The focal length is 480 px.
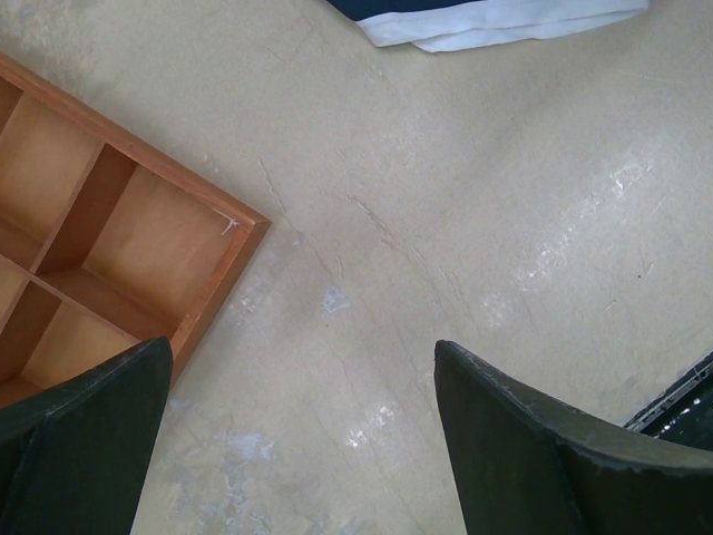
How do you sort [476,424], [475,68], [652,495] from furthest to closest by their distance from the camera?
[475,68] → [476,424] → [652,495]

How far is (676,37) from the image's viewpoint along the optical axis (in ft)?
0.93

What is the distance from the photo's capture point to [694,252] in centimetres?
29.5

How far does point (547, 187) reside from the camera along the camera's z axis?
0.951 ft

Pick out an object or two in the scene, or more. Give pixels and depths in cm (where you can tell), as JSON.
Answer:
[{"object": "underwear", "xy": [504, 17]}, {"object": "tray", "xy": [103, 125], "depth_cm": 23.8}]

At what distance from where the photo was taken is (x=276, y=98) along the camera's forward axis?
282 mm

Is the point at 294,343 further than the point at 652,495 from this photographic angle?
Yes

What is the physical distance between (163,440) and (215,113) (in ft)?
0.69

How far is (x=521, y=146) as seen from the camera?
28.7cm

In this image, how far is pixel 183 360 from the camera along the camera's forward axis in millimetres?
274

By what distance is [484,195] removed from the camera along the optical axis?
290 mm

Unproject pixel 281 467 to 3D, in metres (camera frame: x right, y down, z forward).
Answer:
(-0.049, 0.129, 0.306)

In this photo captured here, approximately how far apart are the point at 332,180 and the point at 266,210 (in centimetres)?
4.4

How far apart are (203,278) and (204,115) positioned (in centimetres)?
9.8

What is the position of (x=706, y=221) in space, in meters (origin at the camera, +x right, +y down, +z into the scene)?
(0.205, -0.027, 0.293)

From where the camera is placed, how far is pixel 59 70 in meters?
0.28

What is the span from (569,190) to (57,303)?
31.7 cm
